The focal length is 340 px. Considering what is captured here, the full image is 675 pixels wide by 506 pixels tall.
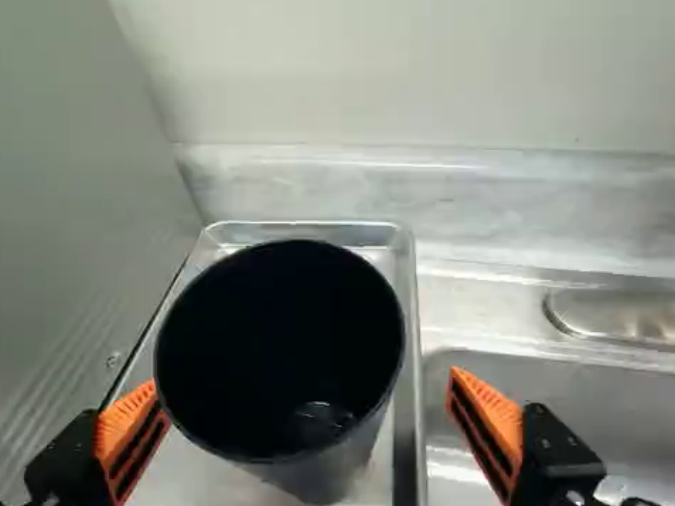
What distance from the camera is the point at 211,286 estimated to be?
0.446ft

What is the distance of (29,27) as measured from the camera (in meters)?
0.181

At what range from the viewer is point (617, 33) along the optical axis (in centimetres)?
27.2

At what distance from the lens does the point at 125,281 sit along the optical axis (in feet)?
0.832

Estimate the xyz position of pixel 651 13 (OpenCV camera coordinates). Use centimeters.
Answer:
(21.4, -16.2, 26.1)

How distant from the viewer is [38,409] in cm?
17.8

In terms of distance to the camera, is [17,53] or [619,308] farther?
[619,308]

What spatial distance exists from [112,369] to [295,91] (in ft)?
0.940

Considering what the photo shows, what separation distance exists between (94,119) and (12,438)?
20.5 cm

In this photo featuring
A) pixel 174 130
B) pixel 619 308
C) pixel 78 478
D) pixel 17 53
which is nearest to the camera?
pixel 78 478

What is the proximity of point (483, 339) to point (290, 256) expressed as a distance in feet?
0.746

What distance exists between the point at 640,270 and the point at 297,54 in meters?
0.384

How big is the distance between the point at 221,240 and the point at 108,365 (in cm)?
18.6

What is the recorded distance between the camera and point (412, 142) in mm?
348

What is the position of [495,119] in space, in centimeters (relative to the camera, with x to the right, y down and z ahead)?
(13.6, -11.4, 32.4)

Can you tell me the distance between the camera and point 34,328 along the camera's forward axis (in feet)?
0.587

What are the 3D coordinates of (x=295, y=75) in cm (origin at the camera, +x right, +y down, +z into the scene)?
(-3.9, -15.5, 32.1)

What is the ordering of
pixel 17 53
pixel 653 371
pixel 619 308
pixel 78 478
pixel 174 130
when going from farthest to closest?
pixel 174 130
pixel 619 308
pixel 653 371
pixel 17 53
pixel 78 478

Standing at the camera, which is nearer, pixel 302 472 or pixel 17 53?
pixel 302 472

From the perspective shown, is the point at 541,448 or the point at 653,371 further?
the point at 653,371

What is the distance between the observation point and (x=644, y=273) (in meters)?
0.352

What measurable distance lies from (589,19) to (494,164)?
111 mm

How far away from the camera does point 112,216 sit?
241mm
